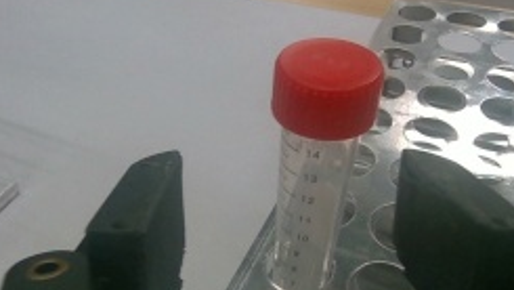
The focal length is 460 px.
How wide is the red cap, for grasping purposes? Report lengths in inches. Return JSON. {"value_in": 0.8}
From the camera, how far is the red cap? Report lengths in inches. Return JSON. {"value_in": 3.2}
